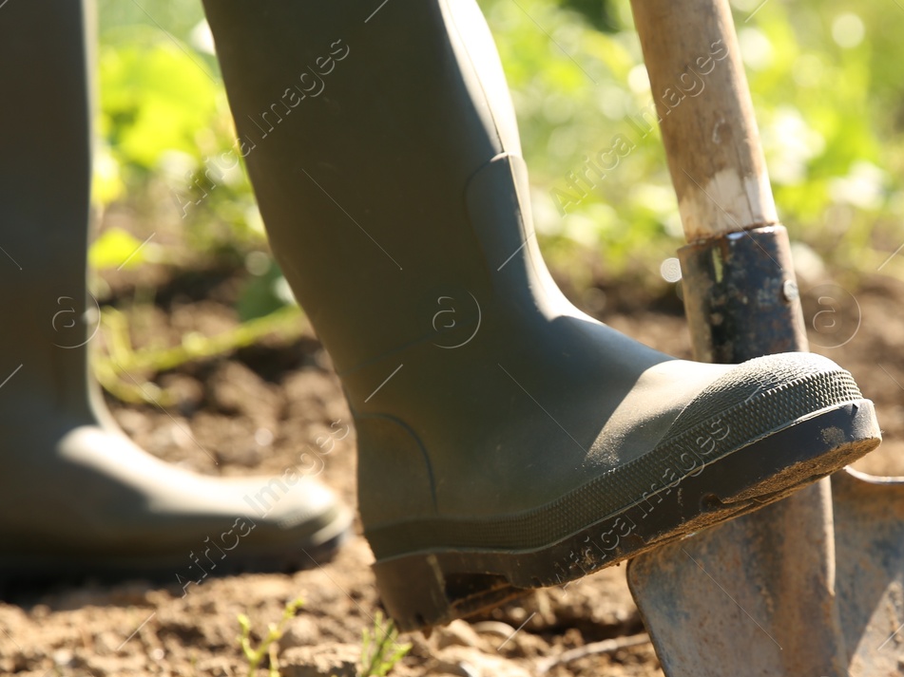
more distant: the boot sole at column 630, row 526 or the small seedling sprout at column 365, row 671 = small seedling sprout
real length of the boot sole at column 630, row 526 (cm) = 26.9
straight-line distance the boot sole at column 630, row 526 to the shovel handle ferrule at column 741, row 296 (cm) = 16.8
